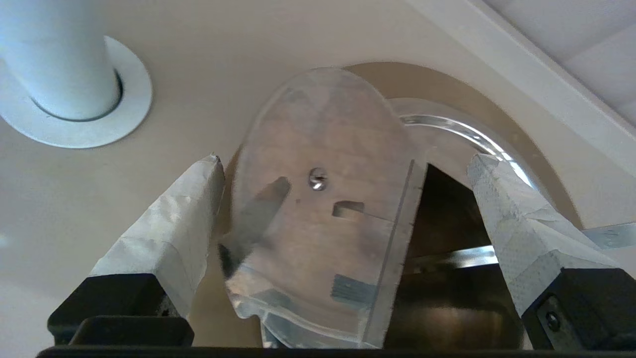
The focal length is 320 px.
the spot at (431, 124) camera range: 23.6 centimeters
